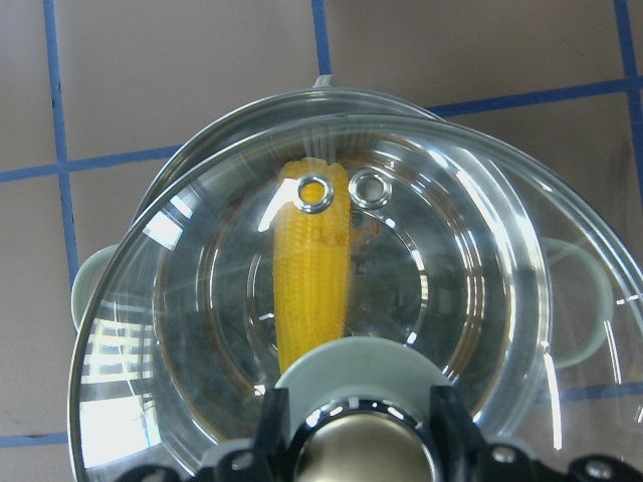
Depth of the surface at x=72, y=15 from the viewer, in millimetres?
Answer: Approx. 422 millimetres.
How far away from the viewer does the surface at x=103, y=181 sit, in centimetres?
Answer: Approx. 41.5 centimetres.
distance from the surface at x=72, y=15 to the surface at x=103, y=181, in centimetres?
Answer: Approx. 15.7 centimetres.
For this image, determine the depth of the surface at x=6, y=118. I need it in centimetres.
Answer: Approx. 42.7 centimetres.
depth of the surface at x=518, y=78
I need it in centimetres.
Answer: Approx. 37.9 centimetres.
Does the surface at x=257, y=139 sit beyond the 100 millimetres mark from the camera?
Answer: Yep.
